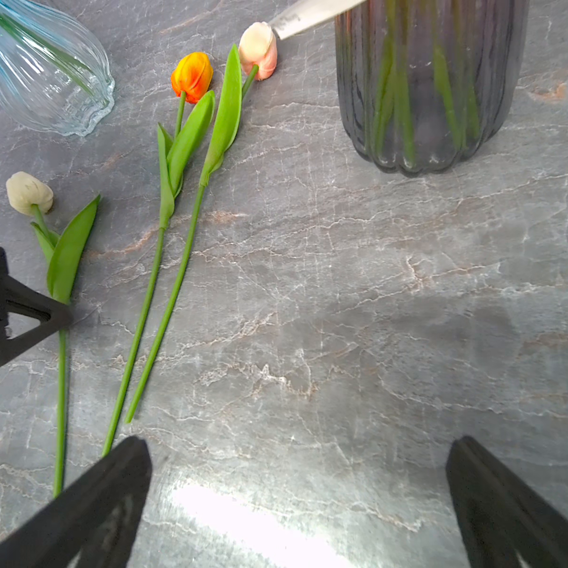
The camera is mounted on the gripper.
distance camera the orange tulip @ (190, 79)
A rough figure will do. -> 29 cm
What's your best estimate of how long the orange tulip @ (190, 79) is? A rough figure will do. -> 4 cm
